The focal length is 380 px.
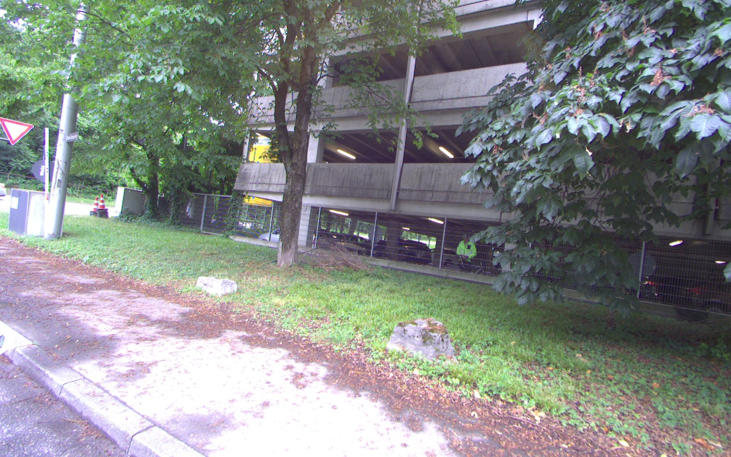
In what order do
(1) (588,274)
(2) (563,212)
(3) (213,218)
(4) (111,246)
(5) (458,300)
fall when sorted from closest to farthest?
(2) (563,212) → (1) (588,274) → (5) (458,300) → (4) (111,246) → (3) (213,218)

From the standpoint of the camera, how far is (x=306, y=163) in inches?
353

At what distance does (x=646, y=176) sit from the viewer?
3482 millimetres

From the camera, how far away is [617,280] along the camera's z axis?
13.7 ft

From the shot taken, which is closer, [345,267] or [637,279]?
[637,279]

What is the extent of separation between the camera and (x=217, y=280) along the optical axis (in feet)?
20.9

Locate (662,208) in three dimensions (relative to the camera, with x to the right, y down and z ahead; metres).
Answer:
(3.32, -0.33, 4.23)

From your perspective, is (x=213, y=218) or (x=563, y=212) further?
(x=213, y=218)

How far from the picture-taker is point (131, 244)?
1069 centimetres

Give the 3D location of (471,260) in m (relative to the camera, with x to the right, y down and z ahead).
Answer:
(3.27, 0.65, 11.79)

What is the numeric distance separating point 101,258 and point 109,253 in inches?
31.0

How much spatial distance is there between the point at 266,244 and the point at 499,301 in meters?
10.4

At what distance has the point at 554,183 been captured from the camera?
130 inches

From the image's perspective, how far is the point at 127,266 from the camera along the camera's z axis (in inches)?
306

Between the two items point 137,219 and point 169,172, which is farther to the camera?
point 137,219

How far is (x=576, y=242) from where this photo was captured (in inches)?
177

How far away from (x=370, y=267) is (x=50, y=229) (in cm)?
854

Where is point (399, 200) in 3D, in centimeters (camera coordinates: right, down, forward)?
(108, -124, 1250)

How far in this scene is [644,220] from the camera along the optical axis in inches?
165

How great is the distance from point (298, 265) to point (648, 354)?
261 inches

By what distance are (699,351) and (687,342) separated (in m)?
0.99

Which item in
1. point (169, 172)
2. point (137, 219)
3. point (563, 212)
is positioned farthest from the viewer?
point (137, 219)

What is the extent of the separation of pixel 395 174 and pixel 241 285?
6.94 m
